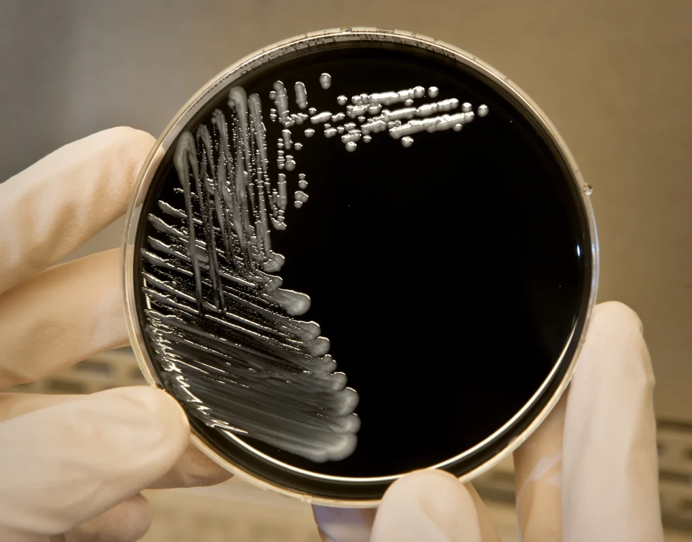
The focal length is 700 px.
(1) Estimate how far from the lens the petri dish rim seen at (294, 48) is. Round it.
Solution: The camera is 5 in from the petri dish rim seen at (294, 48).
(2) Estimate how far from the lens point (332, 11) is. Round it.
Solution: The camera is 7 in from point (332, 11).
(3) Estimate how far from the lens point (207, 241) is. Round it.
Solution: The camera is 6 in from point (207, 241).
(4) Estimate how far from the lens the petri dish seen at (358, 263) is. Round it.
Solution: The camera is 5 in from the petri dish seen at (358, 263).
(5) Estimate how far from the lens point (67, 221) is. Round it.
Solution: The camera is 6 in from point (67, 221).
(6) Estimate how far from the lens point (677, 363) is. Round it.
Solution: The camera is 7 in from point (677, 363).
